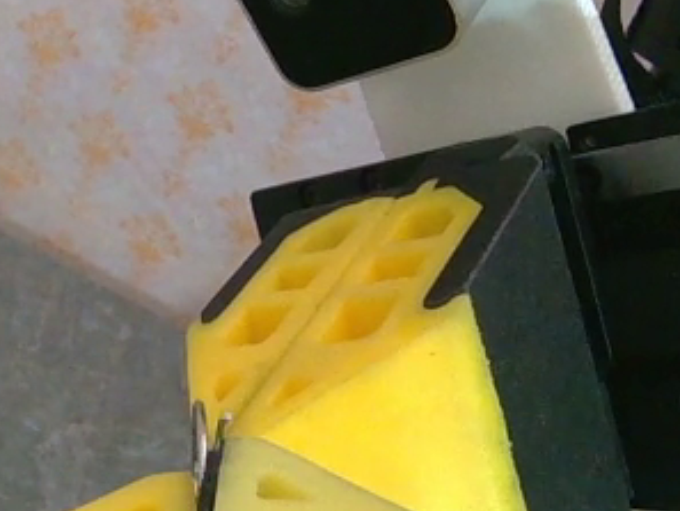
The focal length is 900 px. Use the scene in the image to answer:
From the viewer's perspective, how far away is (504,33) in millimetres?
175

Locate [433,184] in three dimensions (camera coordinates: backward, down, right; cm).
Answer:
(-15.4, -1.2, 1.5)

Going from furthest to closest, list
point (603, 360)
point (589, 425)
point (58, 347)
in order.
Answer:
point (58, 347) > point (603, 360) > point (589, 425)

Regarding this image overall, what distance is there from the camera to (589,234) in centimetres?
17.0

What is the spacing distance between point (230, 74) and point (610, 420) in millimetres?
569

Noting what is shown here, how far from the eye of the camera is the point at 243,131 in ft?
2.286

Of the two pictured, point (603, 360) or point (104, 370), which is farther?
point (104, 370)

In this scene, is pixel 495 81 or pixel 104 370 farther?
pixel 104 370

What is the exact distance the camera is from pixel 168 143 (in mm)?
714

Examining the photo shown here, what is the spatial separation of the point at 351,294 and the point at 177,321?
2.093ft

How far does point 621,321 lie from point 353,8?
7.3 cm

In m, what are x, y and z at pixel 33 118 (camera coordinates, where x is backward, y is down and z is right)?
(-0.733, -0.116, -0.260)

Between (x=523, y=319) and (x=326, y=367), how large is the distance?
3.0cm

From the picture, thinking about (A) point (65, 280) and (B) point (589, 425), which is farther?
(A) point (65, 280)

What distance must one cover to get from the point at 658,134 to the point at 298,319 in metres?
0.076

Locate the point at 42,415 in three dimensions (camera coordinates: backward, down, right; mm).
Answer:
(-584, 106, -196)

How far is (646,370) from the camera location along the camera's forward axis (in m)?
0.166

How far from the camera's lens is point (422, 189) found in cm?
15.6

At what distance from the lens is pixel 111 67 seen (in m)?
0.701

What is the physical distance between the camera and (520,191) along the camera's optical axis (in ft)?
0.455

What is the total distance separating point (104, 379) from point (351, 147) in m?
0.249

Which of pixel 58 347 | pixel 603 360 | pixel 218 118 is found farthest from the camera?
pixel 218 118

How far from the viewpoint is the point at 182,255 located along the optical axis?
2.456 ft
